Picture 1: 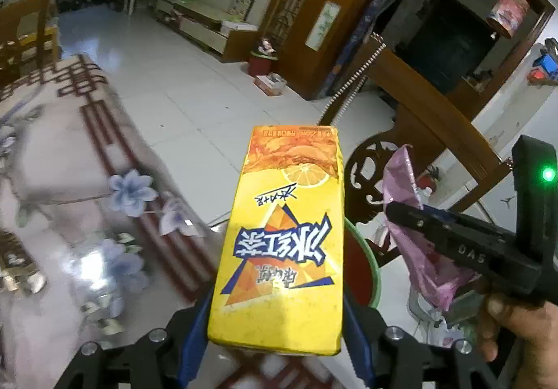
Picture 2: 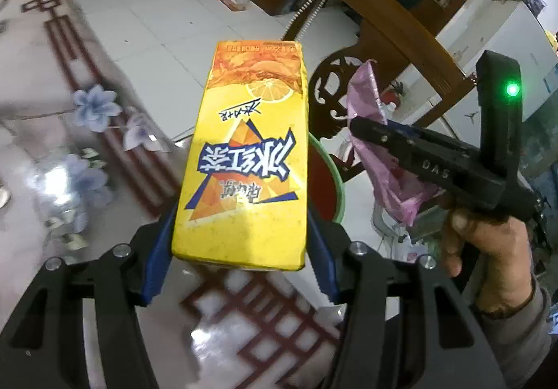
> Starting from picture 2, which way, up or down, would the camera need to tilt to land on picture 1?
Up.
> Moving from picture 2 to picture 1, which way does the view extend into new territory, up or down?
Up.
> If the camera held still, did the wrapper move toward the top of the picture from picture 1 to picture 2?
Yes.
